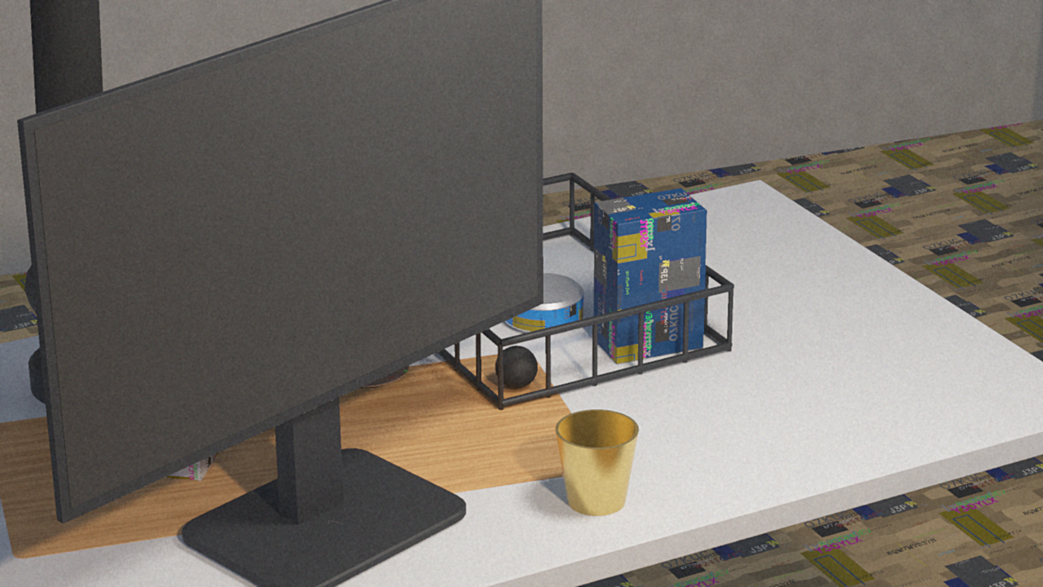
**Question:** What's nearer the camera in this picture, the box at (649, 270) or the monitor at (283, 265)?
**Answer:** The monitor

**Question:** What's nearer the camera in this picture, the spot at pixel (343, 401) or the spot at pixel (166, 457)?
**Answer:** The spot at pixel (166, 457)

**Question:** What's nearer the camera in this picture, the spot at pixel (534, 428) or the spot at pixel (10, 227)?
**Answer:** The spot at pixel (534, 428)

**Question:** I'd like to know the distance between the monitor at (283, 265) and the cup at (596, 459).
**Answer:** Roughly 0.34 metres

